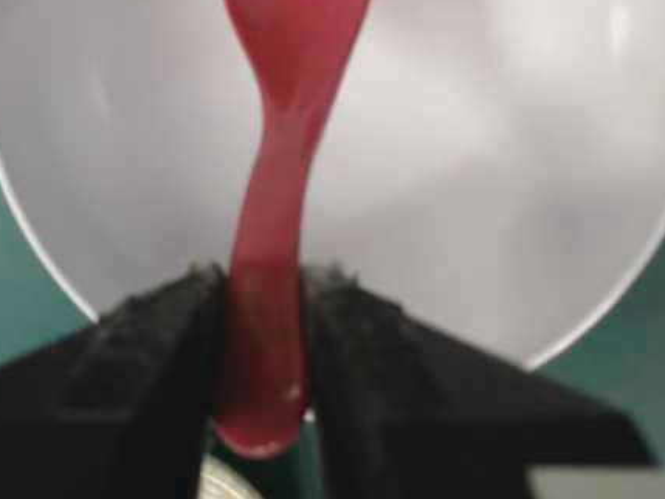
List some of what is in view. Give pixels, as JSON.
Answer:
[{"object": "spoon", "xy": [299, 14]}]

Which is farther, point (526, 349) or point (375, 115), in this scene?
point (375, 115)

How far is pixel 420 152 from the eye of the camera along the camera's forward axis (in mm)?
257

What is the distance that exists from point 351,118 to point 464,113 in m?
0.029

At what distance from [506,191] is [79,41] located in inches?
4.21

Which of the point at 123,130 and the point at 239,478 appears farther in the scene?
the point at 239,478

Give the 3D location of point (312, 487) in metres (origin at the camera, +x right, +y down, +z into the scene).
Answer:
(-0.006, 0.071, 0.300)

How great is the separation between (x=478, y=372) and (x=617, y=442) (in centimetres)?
1.9

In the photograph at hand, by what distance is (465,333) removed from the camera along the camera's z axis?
0.226 meters

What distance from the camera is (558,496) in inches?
3.03

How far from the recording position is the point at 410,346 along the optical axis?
10.9 cm

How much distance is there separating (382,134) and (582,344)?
7.9 cm

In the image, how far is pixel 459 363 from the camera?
10.3 centimetres

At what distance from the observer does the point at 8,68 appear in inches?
8.57

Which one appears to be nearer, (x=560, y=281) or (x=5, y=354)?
(x=560, y=281)

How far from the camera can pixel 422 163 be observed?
0.257 m

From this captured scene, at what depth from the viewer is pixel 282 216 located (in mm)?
167

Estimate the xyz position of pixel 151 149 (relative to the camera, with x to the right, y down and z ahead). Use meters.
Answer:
(-0.045, -0.025, 0.250)
